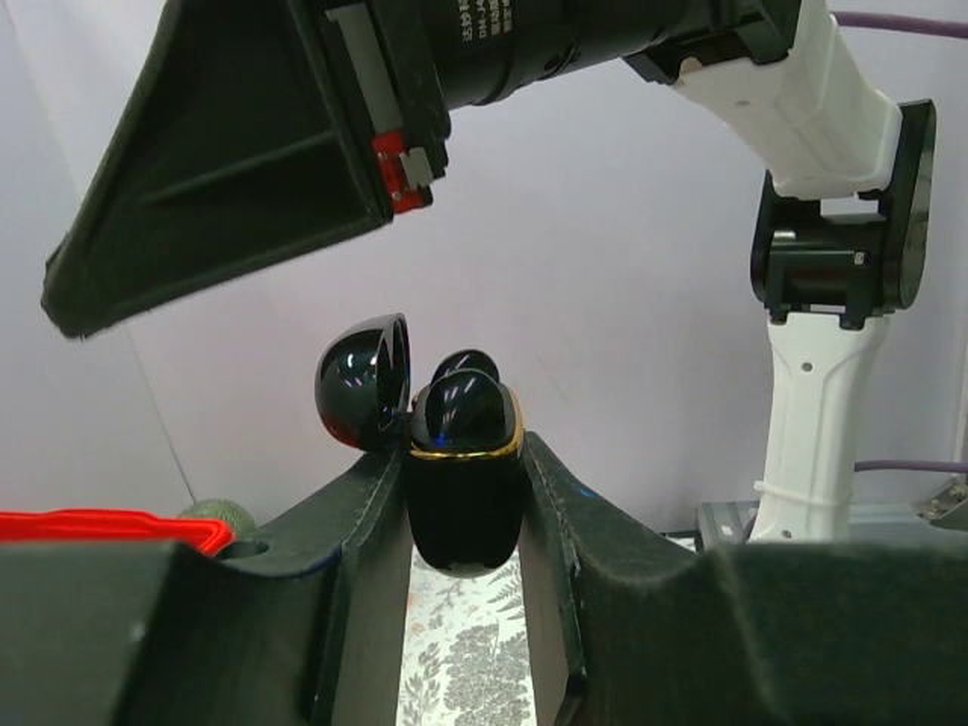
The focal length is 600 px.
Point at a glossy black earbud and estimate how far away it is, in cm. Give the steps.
Position in the image: (365, 369)
Edge pixels: (362, 324), (362, 449)
Apparent size = 449 - 324 = 125 px
Real size ≈ 2.3 cm
Depth = focal length × real size / apparent size = 600 × 2.3 / 125 = 11.0 cm
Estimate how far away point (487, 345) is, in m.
0.732
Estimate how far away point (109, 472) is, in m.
0.789
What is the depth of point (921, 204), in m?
0.365
